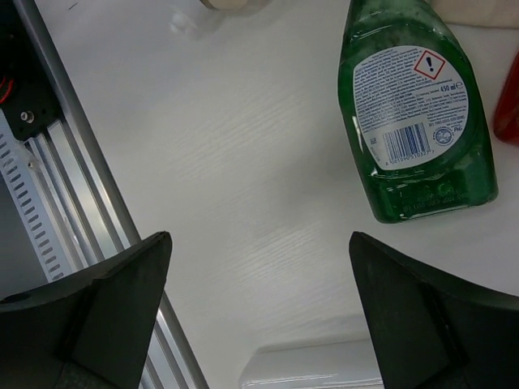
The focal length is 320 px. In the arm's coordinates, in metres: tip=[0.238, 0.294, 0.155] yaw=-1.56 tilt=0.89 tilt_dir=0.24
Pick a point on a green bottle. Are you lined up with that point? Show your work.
Green bottle: at (411, 105)
Spot straight below the gripper: (304, 217)
Offset right in the picture ≈ 0.080 m
Offset up in the picture ≈ 0.078 m
Picture right, in the arm's axes = (cos(yaw), sin(yaw)) = (cos(-1.56), sin(-1.56)) = (0.011, -1.000)
Picture up, in the arm's axes = (-sin(yaw), cos(yaw)) = (1.000, 0.011)
Move = offset right * picture right + offset up * picture up = 0.080 * (0.011, -1.000) + 0.078 * (1.000, 0.011) = (0.079, -0.079) m
Goal = tip + move = (0.238, 0.294) + (0.079, -0.079) = (0.317, 0.215) m
Distance to move = sqrt(0.079^2 + (-0.079)^2) = 0.112 m
Lined up (within 0.02 m)? 0.112 >= 0.02, so no
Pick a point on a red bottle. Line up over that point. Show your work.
Red bottle: at (507, 113)
Spot straight below the gripper: (304, 217)
Offset right in the picture ≈ 0.148 m
Offset up in the picture ≈ 0.077 m
Picture right, in the arm's axes = (cos(yaw), sin(yaw)) = (cos(-1.56), sin(-1.56)) = (0.011, -1.000)
Picture up, in the arm's axes = (-sin(yaw), cos(yaw)) = (1.000, 0.011)
Move = offset right * picture right + offset up * picture up = 0.148 * (0.011, -1.000) + 0.077 * (1.000, 0.011) = (0.079, -0.147) m
Goal = tip + move = (0.238, 0.294) + (0.079, -0.147) = (0.317, 0.147) m
Distance to move = sqrt(0.079^2 + (-0.147)^2) = 0.167 m
Already lined up (within 0.02 m)? 0.167 >= 0.02, so no
